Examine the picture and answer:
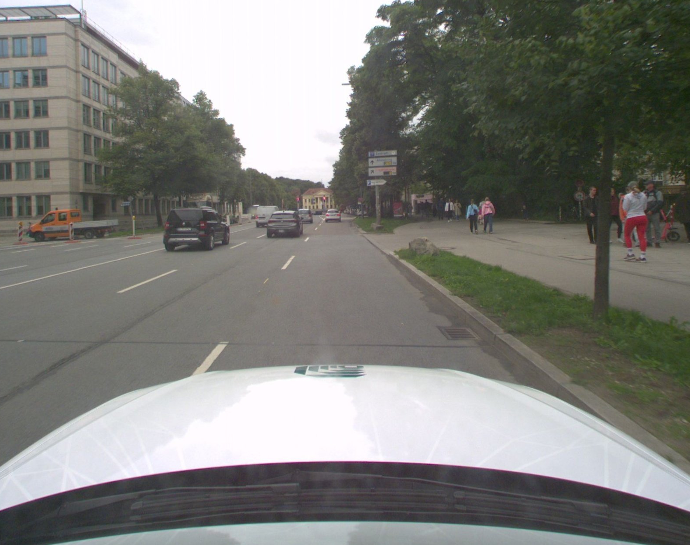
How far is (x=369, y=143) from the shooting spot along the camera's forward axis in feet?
112

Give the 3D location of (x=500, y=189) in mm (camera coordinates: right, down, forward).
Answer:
(10421, -5598, 28511)

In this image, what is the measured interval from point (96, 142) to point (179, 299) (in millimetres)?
45782

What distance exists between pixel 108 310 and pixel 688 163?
16594 millimetres

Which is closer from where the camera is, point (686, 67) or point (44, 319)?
point (686, 67)

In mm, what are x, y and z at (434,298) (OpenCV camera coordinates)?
(1480, 395, 7339)

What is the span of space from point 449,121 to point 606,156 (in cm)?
2511

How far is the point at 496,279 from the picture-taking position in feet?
25.3

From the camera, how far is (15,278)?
1002 centimetres

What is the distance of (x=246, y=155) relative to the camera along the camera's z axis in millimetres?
63814

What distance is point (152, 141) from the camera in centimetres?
3816

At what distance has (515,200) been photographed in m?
30.4

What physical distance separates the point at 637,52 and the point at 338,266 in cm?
847

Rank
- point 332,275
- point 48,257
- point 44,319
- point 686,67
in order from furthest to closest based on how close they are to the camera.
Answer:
point 48,257 → point 332,275 → point 44,319 → point 686,67

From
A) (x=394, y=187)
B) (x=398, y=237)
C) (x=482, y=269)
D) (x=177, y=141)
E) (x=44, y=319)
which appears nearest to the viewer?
(x=44, y=319)

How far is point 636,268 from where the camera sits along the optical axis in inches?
340

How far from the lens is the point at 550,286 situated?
726cm

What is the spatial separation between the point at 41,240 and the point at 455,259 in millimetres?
32434

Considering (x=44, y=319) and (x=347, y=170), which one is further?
(x=347, y=170)

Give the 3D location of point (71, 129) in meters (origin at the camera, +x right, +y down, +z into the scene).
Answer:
(-27.21, -13.89, 39.10)

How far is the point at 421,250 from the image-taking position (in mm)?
11613

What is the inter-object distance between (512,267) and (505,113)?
17.7 ft
